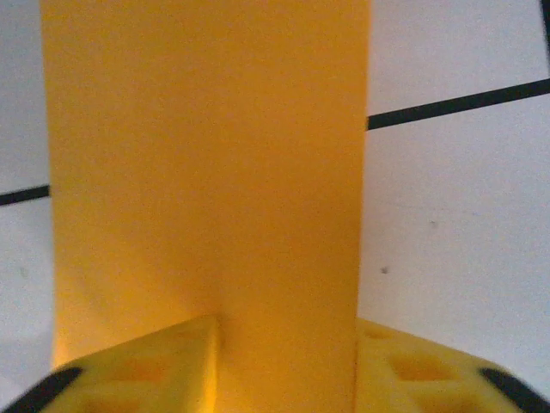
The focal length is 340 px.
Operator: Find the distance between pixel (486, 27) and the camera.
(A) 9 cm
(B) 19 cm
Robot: A
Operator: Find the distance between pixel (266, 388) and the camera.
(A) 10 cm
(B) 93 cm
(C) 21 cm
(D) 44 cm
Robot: A
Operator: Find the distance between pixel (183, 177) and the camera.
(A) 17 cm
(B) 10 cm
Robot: B
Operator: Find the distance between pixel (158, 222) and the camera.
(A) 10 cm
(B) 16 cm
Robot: A
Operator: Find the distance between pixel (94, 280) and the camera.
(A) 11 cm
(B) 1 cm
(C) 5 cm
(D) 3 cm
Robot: A
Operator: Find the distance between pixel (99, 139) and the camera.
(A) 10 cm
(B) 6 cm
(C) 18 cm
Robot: A
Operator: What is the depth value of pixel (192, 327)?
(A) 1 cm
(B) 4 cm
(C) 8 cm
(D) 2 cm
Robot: C
